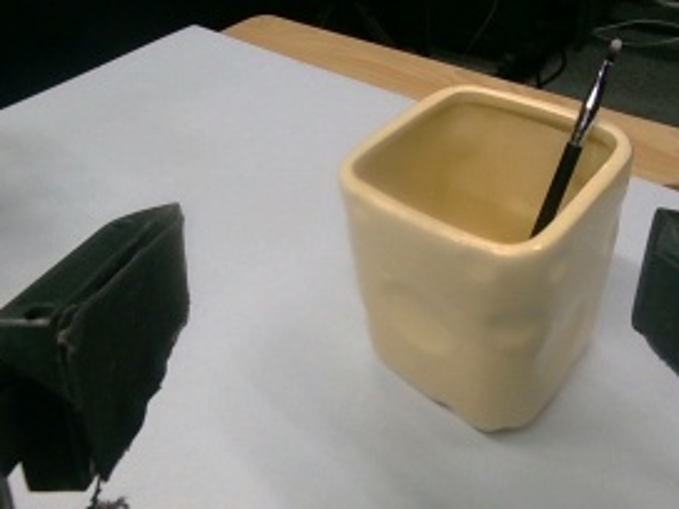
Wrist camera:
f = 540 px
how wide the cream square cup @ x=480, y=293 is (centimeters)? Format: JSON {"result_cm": 10.1}
